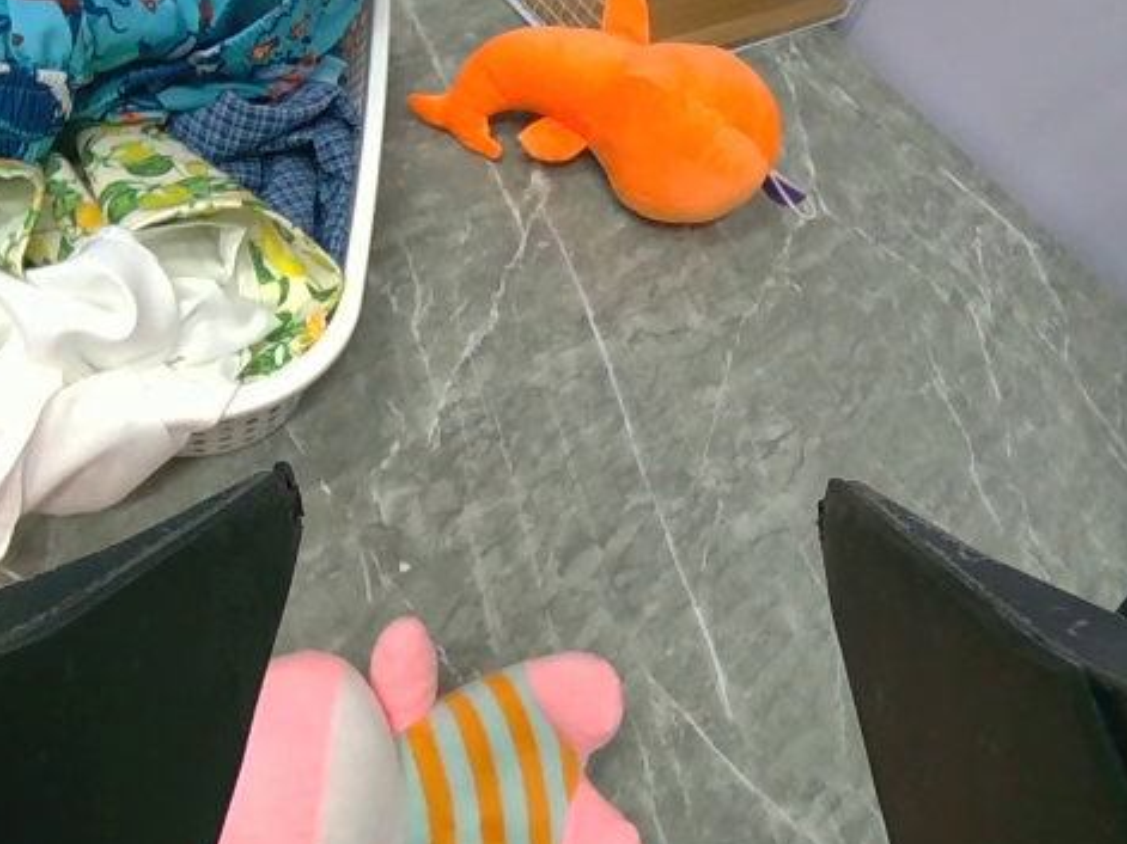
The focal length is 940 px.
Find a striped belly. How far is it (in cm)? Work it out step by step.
Location: (489, 773)
Edge pixels: (406, 791), (578, 778)
Span in pixels = √((578 − 406)² + (791 − 778)²) = 172 px
Real span ≈ 6.8 cm
Distance from the camera = focal length × real span ÷ span in pixels = 940 × 6.8 ÷ 172 = 37.2 cm
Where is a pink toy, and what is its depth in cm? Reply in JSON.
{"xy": [393, 804], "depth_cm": 32.8}
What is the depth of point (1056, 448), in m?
0.620
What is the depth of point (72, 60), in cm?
39.7
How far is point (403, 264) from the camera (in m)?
0.548
